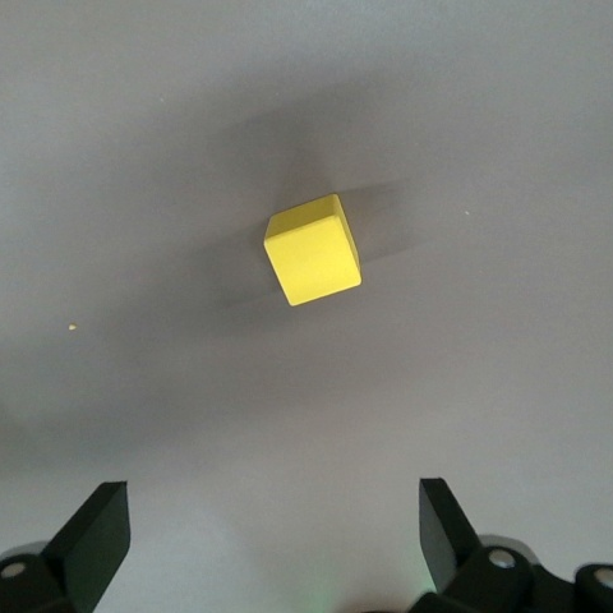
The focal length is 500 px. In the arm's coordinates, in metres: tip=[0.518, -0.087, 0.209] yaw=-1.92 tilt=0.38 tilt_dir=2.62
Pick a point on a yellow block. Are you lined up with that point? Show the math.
Yellow block: pixel (308, 239)
Going straight down, the gripper lands at: (304, 280)
Error right in the image ≈ 0.002 m
Error up in the image ≈ 0.026 m
Image right, in the arm's axes = (cos(yaw), sin(yaw)) = (cos(-1.92), sin(-1.92)) = (-0.342, -0.940)
Image up, in the arm's axes = (-sin(yaw), cos(yaw)) = (0.940, -0.342)
Move = error right * image right + error up * image up = 0.002 * (-0.342, -0.940) + 0.026 * (0.940, -0.342) = (0.024, -0.011) m
Goal = tip + move = (0.518, -0.087) + (0.024, -0.011) = (0.542, -0.098) m
Distance to move = sqrt(0.024^2 + (-0.011)^2) = 0.026 m
Lined up (within 0.02 m)? 0.026 >= 0.02, so no
